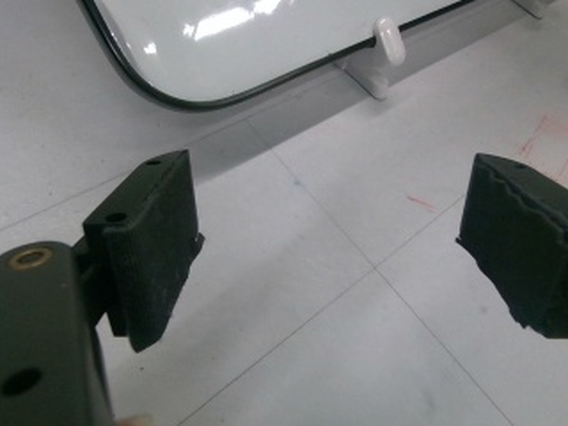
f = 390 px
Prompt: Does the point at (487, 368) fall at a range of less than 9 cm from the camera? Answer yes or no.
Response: no

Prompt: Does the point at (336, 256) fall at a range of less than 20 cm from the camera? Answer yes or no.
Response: yes

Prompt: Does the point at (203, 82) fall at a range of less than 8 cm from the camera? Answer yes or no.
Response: no

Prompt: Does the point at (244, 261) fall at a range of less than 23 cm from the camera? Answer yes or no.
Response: yes

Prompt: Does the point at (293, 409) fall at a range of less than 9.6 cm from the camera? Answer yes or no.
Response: no

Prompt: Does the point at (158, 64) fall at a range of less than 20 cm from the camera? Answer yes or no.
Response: yes

